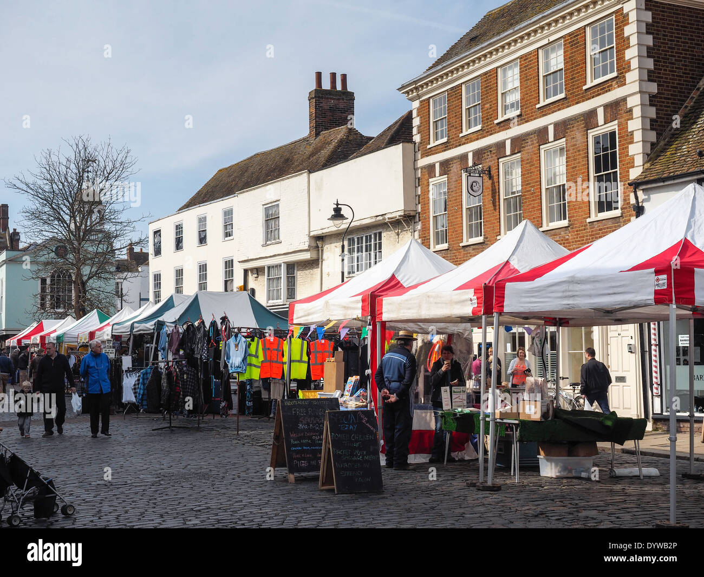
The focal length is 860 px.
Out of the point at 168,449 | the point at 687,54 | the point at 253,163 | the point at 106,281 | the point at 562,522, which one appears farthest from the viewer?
the point at 106,281

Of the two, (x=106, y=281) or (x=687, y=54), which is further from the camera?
(x=106, y=281)

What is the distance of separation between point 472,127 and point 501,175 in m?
2.12

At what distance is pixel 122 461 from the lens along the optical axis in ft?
42.5

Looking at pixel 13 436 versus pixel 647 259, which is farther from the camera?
pixel 13 436

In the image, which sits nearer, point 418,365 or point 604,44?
point 418,365

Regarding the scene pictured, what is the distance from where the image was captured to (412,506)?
904cm

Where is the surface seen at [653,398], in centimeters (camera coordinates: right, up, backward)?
(665, -243, -1891)

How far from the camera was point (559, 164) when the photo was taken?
21.8 meters

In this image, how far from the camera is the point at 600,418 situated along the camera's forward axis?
11.2m

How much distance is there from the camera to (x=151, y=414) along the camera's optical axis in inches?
957

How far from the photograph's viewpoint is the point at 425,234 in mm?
26828

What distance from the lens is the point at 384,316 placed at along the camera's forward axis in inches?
520

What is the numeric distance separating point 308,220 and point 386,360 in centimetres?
2110

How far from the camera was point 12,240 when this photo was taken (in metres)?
74.6

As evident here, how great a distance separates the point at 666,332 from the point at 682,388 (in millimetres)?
1248

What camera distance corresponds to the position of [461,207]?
82.4ft

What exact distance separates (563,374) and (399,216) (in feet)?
27.3

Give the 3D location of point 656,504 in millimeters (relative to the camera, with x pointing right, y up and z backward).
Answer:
(3251, -2305, -9164)

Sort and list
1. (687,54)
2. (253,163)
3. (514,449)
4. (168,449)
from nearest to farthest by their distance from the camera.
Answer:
(514,449) → (168,449) → (687,54) → (253,163)

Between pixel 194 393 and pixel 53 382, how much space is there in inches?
134

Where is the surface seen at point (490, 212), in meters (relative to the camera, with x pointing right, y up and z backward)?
(3.89, 2.14, -24.00)

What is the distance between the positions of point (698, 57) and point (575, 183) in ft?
13.7
